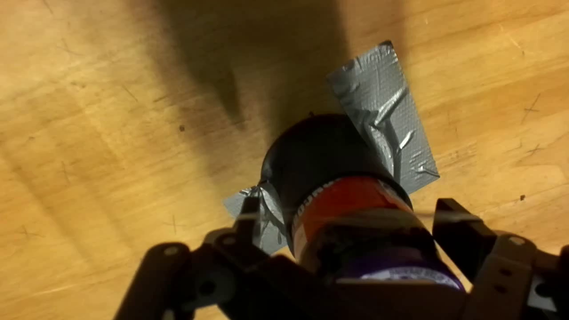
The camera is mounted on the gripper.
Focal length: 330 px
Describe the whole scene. A wooden surface with small marks and scratches fills the background, with a dark shadow falling across it. Pieces of silver tape lie next to a rounded black object, and a container with red and purple parts is in front of it. Dark gripper fingers reach in from the bottom of the view.
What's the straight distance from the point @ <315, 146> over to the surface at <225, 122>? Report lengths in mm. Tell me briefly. 67 millimeters or so.
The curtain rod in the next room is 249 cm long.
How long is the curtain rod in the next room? The curtain rod is 249 cm long.
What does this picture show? A dark gripper is around a cylindrical object with a black top and a coloured label, above a wooden surface with silver tape on it.
